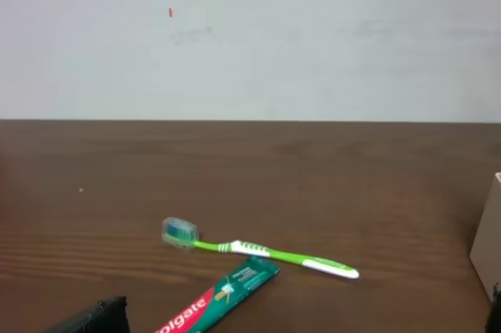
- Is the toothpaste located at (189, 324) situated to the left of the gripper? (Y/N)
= Y
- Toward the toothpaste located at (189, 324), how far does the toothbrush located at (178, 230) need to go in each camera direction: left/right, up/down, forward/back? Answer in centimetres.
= right: 3.7, then down: 5.5, then back: 9.0
